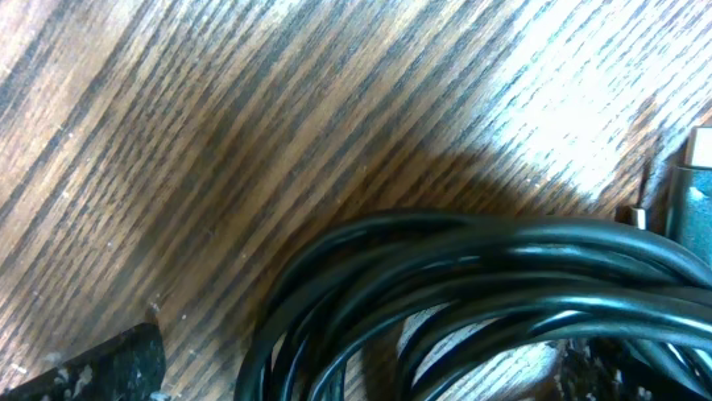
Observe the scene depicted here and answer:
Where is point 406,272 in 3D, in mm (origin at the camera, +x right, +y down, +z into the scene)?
(10, 14, 81)

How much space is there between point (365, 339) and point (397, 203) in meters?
0.028

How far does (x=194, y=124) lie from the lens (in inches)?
3.18

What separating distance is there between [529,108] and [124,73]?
75 mm

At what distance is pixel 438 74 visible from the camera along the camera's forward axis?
79mm

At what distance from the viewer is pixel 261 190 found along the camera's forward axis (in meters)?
0.086

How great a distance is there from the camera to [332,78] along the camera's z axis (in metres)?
0.079

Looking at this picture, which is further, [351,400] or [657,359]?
[351,400]

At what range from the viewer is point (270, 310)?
0.300ft

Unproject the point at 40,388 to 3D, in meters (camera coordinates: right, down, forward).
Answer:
(-0.047, 0.028, 0.065)

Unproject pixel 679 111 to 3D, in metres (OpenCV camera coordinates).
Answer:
(0.065, -0.018, 0.083)

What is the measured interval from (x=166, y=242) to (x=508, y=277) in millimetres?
68

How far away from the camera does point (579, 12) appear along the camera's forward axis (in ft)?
0.249

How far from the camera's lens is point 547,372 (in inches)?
4.09

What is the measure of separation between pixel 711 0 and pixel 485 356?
0.258 feet

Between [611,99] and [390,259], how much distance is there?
53 millimetres

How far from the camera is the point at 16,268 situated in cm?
9.0

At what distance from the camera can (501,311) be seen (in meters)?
0.078

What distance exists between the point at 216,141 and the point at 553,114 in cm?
6.5
